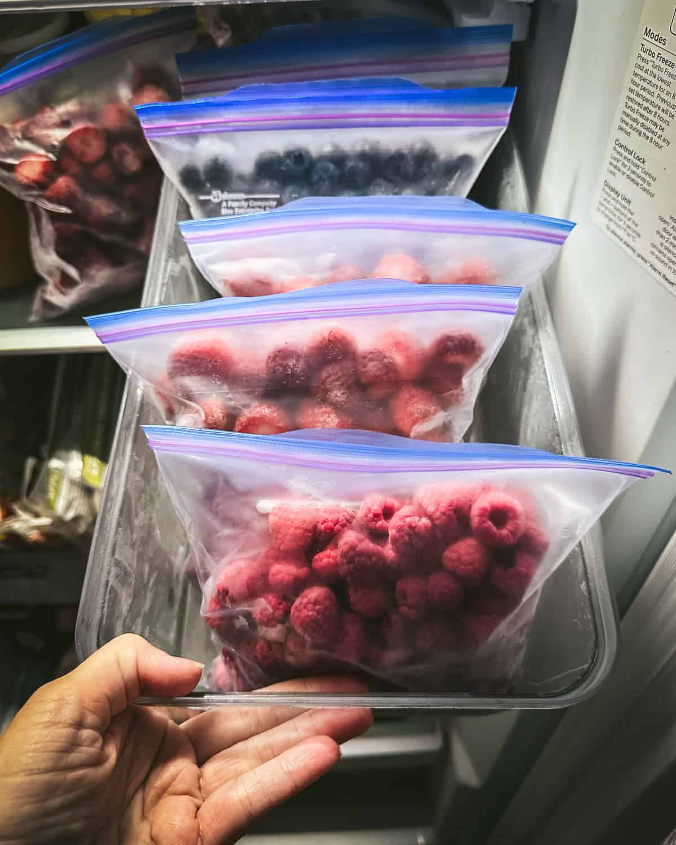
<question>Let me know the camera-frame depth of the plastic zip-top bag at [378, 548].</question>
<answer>Its depth is about 30.9 cm.</answer>
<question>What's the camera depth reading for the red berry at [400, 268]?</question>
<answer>Around 36.9 cm.</answer>
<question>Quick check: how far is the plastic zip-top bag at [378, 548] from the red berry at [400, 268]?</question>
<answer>About 12.2 cm.</answer>
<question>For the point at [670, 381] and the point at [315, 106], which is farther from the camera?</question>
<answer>The farther one is the point at [315, 106].</answer>
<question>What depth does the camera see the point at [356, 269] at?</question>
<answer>37.6 cm, roughly.</answer>
